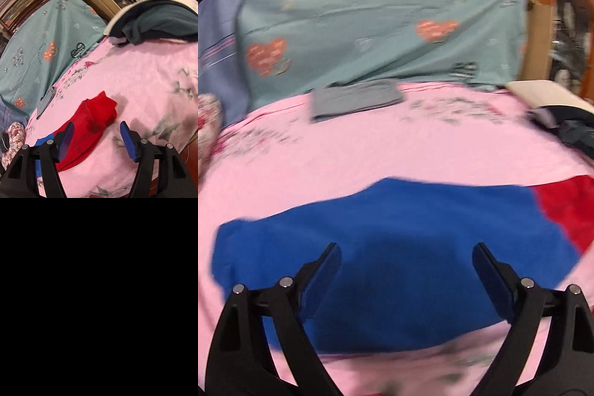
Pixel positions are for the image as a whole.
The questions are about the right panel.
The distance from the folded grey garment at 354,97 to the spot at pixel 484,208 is 17.2 in.
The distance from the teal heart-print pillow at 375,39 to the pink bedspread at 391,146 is 17.3 in.
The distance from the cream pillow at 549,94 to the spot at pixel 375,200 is 34.2 in.
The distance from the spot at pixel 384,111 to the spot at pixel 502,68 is 27.1 in.
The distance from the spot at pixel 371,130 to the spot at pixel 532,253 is 14.1 in.
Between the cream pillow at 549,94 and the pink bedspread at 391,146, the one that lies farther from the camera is the cream pillow.
